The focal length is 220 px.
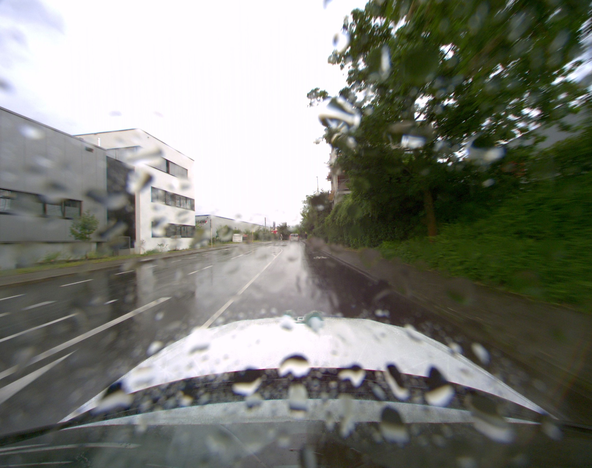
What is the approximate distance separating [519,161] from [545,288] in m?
5.29

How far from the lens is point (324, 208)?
108ft

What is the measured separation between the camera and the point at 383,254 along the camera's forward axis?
11379mm

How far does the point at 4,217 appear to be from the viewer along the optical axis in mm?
12189

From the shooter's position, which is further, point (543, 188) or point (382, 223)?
point (382, 223)

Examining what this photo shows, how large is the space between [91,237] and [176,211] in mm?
14068

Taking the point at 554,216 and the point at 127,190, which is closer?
the point at 554,216

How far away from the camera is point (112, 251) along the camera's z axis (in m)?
15.8

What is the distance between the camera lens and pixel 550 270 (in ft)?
13.7

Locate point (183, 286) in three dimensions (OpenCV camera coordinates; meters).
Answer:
(-14.72, 6.74, 27.96)

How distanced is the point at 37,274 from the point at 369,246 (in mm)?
15954

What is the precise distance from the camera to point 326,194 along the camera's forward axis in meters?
36.3

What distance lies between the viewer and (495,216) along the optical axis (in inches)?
247

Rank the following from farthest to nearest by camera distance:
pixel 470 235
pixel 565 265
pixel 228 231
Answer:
pixel 228 231 > pixel 470 235 > pixel 565 265

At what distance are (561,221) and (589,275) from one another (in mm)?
2056

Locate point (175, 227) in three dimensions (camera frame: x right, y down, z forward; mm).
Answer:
(-15157, -657, 27042)

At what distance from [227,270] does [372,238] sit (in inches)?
344

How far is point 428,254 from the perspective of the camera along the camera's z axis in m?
7.89

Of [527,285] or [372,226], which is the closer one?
[527,285]

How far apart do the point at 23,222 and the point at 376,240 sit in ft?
68.3

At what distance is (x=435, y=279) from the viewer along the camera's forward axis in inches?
240

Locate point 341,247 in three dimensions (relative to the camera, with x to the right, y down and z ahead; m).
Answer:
(3.63, 1.30, 19.40)

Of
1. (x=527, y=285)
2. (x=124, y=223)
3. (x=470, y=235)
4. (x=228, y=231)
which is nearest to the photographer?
(x=527, y=285)
